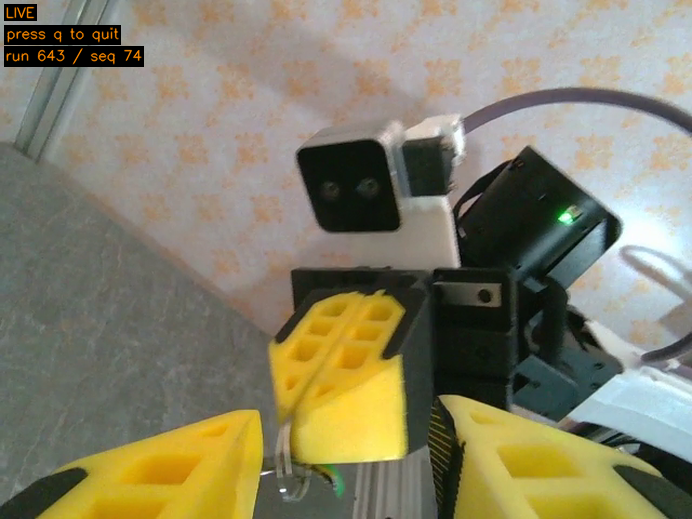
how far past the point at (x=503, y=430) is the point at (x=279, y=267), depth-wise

63.2 cm

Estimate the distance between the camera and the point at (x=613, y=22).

49.3 cm

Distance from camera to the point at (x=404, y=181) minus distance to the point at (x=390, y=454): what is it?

4.3 cm

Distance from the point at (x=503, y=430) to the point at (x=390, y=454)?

6.3 cm

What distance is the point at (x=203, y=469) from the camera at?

6.5 cm

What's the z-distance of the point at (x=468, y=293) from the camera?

17.9 cm

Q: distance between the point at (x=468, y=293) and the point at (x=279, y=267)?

55.1 cm

